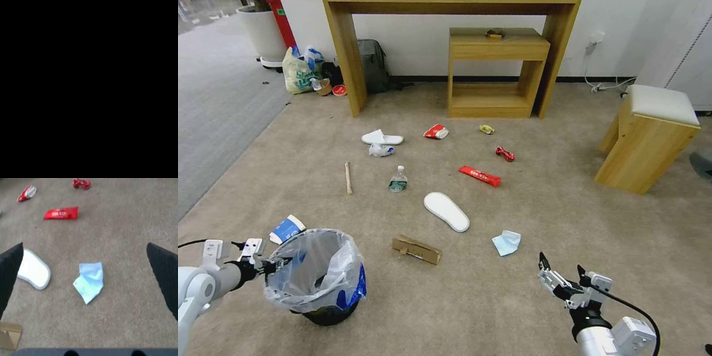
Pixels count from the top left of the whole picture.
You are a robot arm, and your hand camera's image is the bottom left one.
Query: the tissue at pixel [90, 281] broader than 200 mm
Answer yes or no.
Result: No
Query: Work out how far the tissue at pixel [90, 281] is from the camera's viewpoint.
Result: It's roughly 530 mm from the lens.
